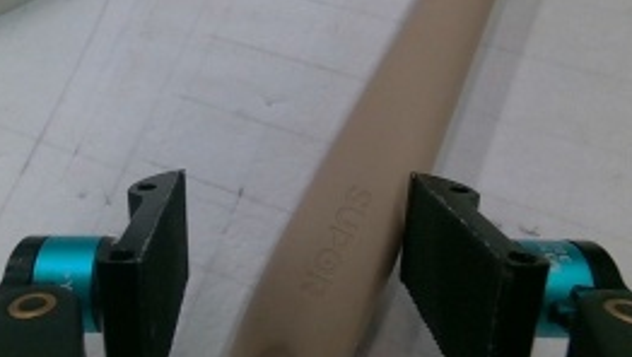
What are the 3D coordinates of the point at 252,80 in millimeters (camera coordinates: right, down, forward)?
(-17, -26, 137)

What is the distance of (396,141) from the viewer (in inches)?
4.53

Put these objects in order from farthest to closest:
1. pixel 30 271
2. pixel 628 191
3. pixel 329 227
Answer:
1. pixel 628 191
2. pixel 329 227
3. pixel 30 271

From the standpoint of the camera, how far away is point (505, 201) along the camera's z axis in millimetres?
127

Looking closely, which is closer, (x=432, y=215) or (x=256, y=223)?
(x=432, y=215)

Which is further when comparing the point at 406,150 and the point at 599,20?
the point at 599,20

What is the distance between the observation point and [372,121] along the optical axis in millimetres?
117

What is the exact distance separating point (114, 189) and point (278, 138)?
0.141 ft

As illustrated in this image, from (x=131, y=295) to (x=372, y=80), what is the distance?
77mm

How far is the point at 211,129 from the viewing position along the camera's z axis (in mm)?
132

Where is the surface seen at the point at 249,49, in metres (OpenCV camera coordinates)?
(-0.018, -0.035, 0.140)

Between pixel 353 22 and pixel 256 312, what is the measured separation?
8.2 centimetres

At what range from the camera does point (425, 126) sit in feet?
0.39

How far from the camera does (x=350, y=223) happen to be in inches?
4.25

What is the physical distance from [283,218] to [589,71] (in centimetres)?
8.4

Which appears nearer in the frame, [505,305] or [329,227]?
[505,305]

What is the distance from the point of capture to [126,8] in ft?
0.47

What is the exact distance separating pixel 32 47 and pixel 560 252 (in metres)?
0.14

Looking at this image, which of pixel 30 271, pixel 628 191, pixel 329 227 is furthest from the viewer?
pixel 628 191

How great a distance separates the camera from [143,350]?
0.07 meters

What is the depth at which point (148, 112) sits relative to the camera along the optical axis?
0.438 ft

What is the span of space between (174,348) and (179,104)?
0.201 feet

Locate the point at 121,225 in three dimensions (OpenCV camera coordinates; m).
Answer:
(-0.047, 0.011, 0.123)
